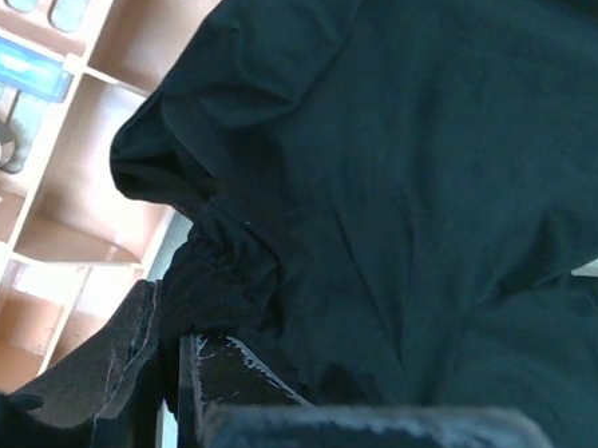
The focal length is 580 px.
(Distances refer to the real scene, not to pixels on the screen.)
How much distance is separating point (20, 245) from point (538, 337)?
322mm

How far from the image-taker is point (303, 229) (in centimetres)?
33.4

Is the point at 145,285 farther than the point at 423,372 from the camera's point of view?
No

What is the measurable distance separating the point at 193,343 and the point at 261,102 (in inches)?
8.10

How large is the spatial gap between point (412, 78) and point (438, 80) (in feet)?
0.049

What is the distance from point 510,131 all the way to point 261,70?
15.7 cm

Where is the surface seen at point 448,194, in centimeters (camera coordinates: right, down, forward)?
(8.6, -1.8, 35.5)

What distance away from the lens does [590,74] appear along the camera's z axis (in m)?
0.330

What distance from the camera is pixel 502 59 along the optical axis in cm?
32.6

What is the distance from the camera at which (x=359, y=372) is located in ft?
1.186

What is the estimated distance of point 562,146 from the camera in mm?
357

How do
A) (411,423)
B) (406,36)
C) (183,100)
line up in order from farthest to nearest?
(406,36) > (183,100) > (411,423)

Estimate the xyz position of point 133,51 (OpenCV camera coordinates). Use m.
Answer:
(-0.087, -0.090, 0.287)

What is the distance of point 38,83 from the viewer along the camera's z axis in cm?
26.5

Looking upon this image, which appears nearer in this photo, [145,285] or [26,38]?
[145,285]

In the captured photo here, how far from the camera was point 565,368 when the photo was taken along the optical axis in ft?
1.335

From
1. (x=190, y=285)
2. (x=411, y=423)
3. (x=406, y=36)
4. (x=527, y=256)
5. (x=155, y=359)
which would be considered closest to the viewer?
(x=411, y=423)

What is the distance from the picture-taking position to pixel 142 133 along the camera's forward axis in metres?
0.240

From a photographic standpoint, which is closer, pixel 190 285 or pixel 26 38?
pixel 190 285

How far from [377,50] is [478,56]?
0.055 m

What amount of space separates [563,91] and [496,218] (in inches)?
3.15

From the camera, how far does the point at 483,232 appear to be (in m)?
0.368

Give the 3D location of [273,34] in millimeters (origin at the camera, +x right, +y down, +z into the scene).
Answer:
(-13, -91, 271)
